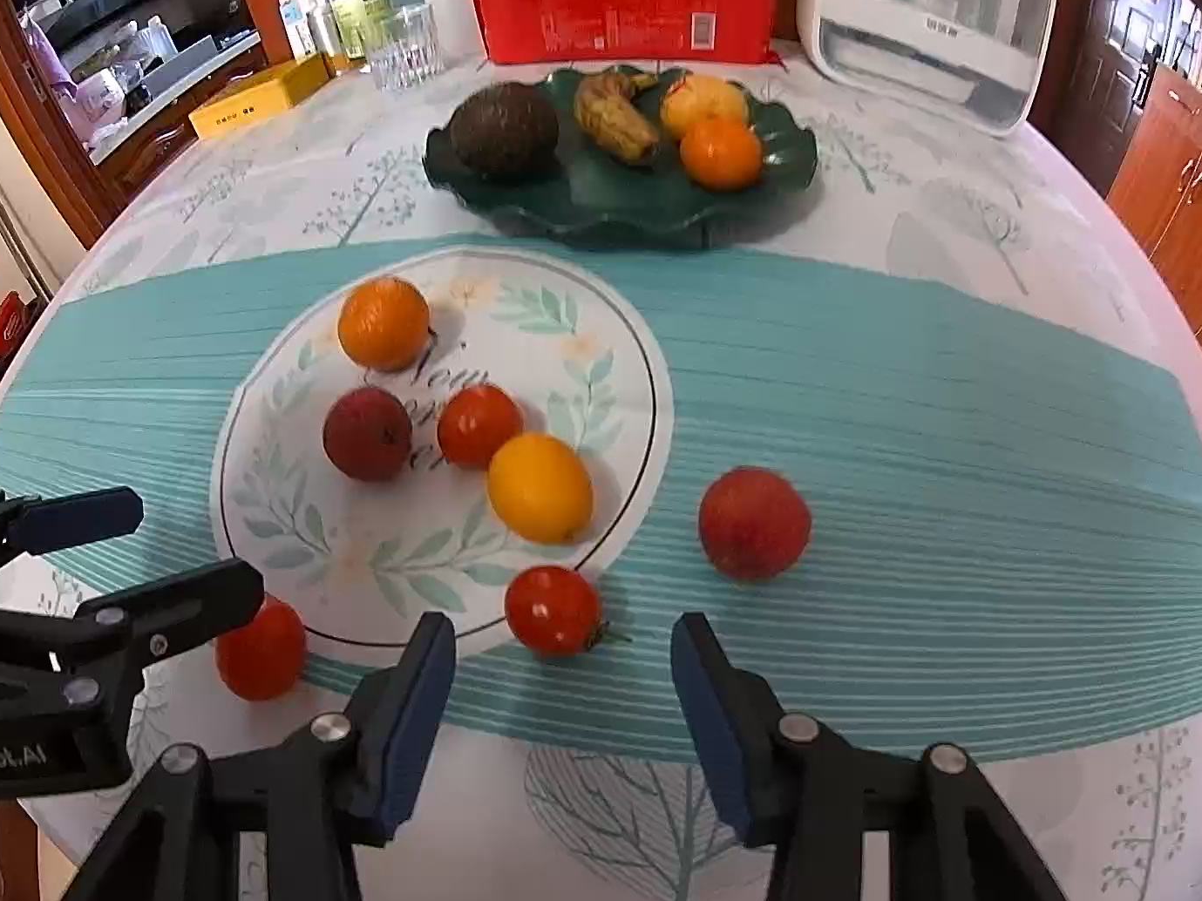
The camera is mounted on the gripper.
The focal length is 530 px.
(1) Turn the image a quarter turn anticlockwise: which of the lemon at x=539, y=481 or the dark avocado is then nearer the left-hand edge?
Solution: the dark avocado
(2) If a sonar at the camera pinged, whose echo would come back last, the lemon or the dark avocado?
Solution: the dark avocado
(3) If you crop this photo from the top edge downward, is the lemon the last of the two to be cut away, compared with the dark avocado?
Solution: yes
